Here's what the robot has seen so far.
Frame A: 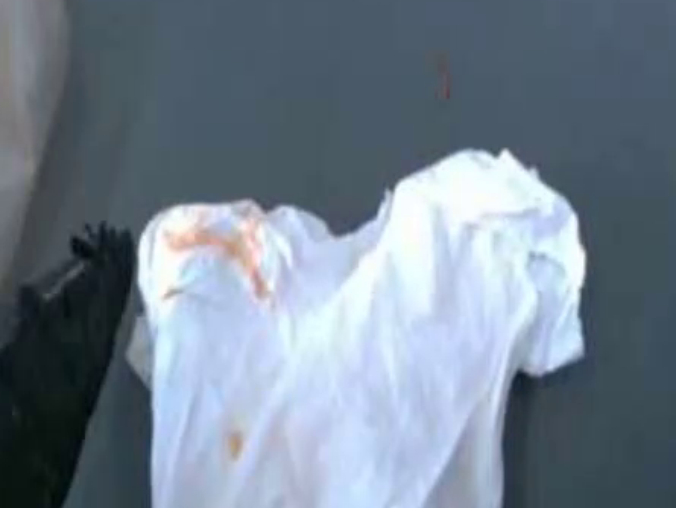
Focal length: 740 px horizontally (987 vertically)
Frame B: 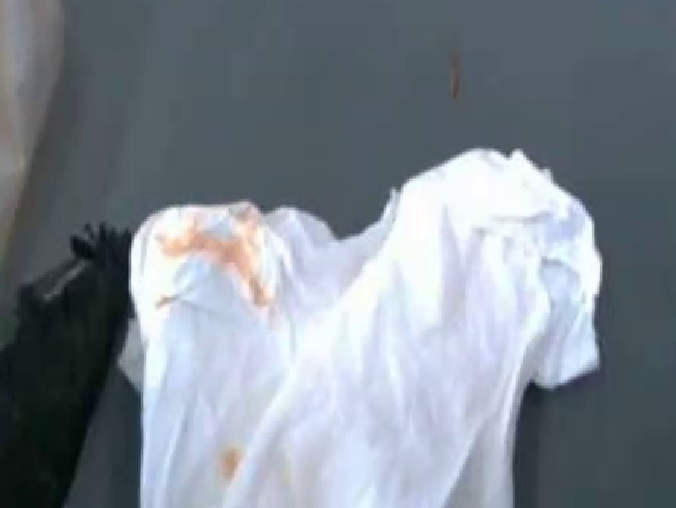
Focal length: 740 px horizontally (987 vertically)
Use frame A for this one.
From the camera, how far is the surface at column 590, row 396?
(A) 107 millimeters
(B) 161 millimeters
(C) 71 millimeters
A
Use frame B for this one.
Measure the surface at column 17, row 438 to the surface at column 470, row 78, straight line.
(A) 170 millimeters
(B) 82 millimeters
B
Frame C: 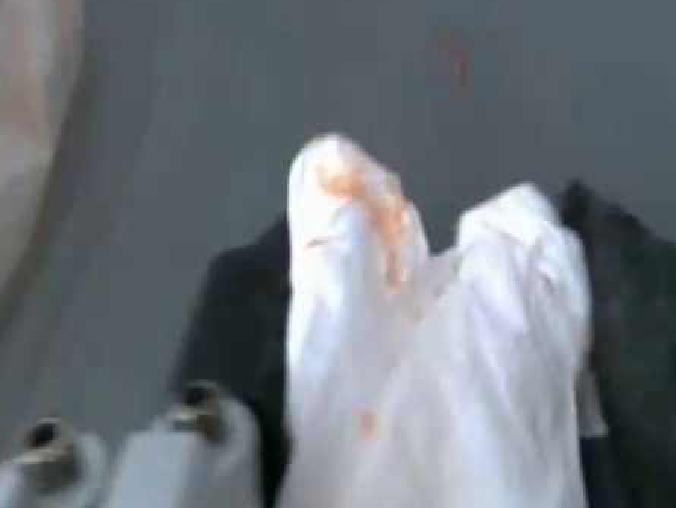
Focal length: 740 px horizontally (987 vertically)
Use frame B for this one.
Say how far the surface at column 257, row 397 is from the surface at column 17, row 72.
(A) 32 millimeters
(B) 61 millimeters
B
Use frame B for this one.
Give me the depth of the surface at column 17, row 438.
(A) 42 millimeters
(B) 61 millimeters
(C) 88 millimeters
C
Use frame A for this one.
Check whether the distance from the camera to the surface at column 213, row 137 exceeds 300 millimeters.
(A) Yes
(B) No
B
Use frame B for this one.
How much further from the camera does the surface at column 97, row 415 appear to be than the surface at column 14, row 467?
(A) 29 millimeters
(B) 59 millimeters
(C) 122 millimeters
A
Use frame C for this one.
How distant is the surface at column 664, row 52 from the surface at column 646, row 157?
21 millimeters.
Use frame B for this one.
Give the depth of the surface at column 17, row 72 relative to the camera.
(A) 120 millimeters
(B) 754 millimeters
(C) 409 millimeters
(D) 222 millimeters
A
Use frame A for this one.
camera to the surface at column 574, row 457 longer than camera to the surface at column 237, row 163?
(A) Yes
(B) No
B
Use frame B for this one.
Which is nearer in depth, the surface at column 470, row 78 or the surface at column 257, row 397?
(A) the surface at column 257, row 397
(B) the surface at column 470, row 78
A
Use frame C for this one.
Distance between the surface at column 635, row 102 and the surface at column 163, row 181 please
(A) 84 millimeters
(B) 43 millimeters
A
